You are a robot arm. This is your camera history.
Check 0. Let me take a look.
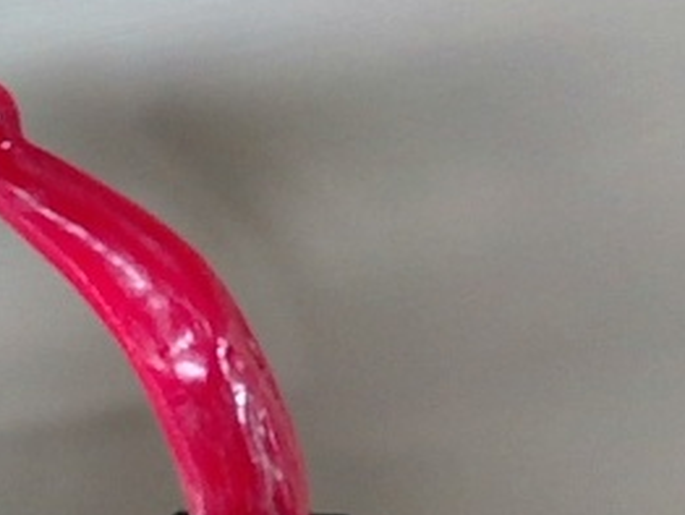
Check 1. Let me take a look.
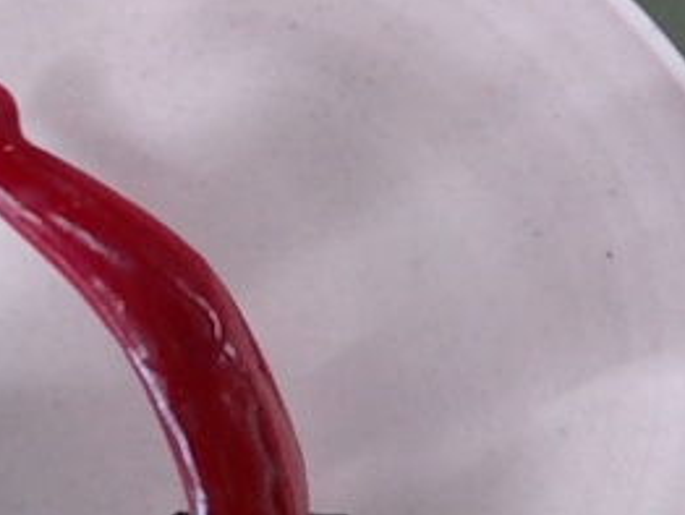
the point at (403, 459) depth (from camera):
19.3 cm.
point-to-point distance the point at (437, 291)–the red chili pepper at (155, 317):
6.1 cm.
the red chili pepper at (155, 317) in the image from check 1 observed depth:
14.1 cm.
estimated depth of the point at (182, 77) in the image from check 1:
16.7 cm.
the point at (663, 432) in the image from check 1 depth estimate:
19.0 cm.
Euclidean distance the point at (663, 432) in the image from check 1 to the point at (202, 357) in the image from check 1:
9.3 cm.
